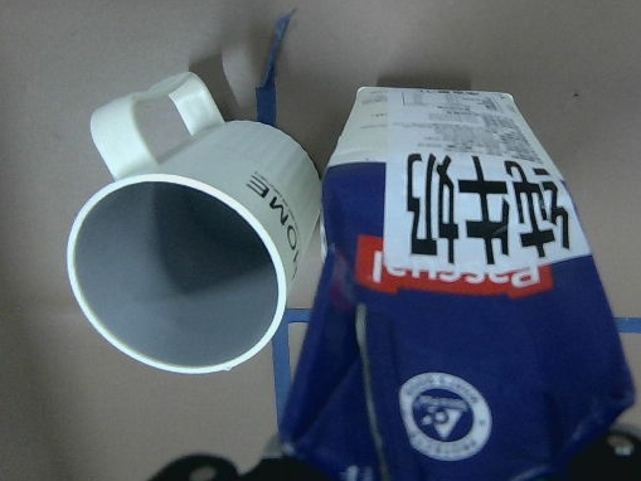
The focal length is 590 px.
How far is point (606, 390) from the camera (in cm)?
11.3
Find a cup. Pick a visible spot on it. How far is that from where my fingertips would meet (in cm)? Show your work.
Where the fingertips would meet: at (446, 393), depth: about 16.0 cm
Cup: at (187, 248), depth: about 28.5 cm
Ahead = object depth - fingertip depth = 28.5 - 16.0 = 12.5 cm
Right of the fingertips: about -11.7 cm
Down from the fingertips: about -2.6 cm
Distance = sqrt(ahead^2 + right^2 + down^2) = sqrt(12.5^2 + (-11.7)^2 + (-2.6)^2) = 17.3 cm
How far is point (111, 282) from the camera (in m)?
0.236
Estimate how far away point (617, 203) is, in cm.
30.3
